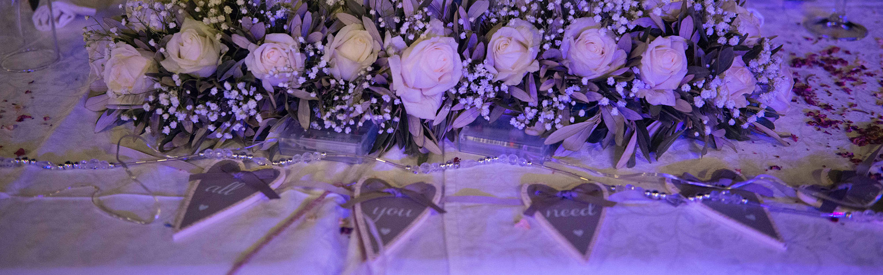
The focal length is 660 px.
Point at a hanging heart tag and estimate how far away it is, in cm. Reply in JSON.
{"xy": [733, 211], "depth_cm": 51.6}
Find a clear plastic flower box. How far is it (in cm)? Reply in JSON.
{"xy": [327, 141], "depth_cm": 58.7}
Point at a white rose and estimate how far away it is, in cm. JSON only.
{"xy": [425, 74], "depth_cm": 51.8}
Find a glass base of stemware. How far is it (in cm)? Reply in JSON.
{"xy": [835, 29], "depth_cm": 87.6}
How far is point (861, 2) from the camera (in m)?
0.95
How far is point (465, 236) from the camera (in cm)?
50.3
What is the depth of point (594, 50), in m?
0.52
